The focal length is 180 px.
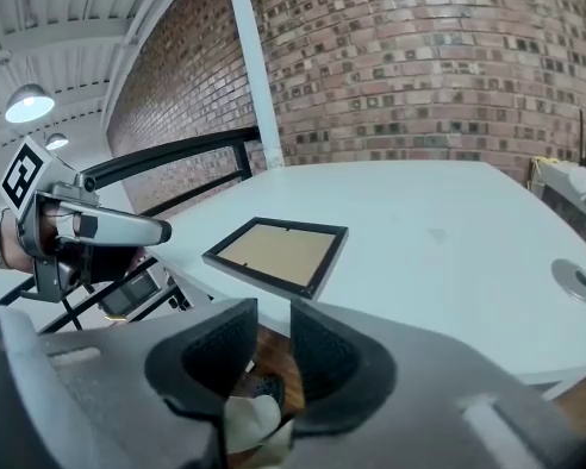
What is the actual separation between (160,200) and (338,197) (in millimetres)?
2743

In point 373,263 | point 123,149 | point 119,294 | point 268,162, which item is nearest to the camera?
point 373,263

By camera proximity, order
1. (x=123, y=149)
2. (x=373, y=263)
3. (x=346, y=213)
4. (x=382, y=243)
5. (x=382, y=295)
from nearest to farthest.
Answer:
(x=382, y=295) < (x=373, y=263) < (x=382, y=243) < (x=346, y=213) < (x=123, y=149)

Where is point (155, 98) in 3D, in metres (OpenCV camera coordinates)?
(-1.360, -1.343, 1.180)

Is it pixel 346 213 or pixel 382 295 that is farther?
pixel 346 213

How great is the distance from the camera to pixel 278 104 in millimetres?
827

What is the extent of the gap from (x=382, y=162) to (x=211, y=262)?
0.587 metres

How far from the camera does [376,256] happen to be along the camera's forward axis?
19.6cm

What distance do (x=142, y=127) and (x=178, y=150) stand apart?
1918mm

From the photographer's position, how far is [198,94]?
0.982m

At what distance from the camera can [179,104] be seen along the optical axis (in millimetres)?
1104

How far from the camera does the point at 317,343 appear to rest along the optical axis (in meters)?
0.093

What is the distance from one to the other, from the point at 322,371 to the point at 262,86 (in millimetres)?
974

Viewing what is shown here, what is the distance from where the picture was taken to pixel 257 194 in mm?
455

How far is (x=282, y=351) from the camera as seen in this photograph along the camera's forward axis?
804mm

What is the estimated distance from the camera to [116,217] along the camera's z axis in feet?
0.360

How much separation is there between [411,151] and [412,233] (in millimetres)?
703

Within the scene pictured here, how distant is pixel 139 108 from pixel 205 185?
1955 millimetres

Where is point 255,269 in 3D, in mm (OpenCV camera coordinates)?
(-40, 39, 193)

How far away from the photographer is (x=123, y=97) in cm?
141.8

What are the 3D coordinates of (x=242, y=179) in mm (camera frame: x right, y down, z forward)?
(-286, -313, 958)

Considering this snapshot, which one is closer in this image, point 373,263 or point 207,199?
point 373,263
